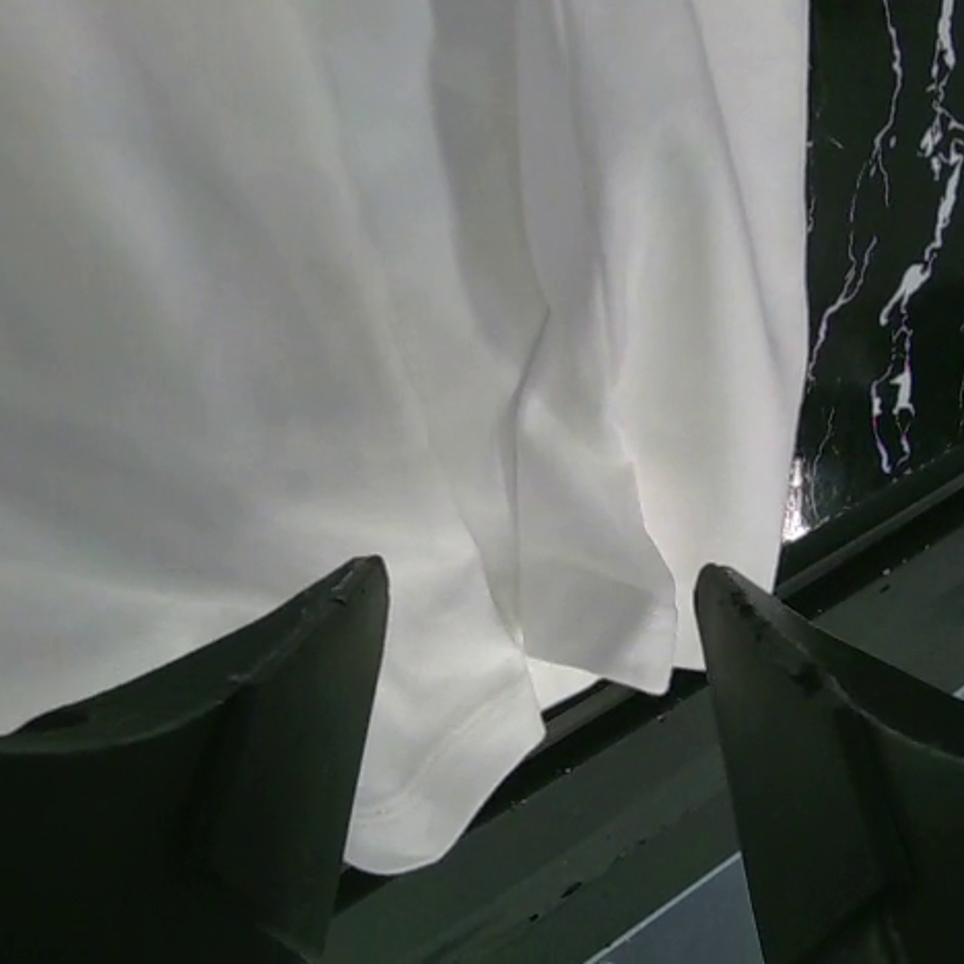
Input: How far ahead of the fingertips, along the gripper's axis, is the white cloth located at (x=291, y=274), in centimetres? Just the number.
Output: 3.9
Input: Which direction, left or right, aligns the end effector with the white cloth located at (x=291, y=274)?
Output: left
